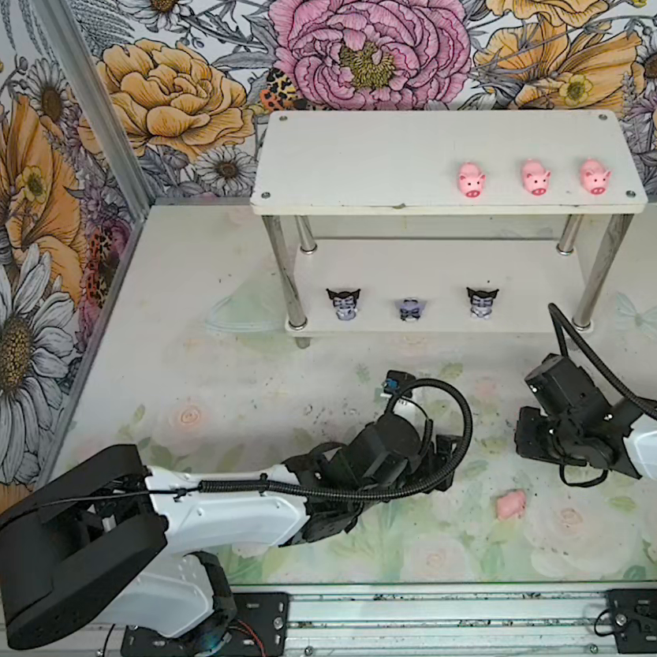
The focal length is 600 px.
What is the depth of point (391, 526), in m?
0.826
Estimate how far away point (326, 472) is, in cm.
67.5
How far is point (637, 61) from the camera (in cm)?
103.9
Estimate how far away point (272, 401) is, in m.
0.954
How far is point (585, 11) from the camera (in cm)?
97.0
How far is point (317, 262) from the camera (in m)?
1.124
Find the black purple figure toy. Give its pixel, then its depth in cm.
(481, 302), 94.2 cm
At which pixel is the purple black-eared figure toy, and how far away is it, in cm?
(345, 308), 94.2 cm
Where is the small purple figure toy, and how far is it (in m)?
(409, 311), 0.940 m
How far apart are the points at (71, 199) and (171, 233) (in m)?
0.205
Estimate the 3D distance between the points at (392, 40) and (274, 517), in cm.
75.2
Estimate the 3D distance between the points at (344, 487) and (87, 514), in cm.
25.6
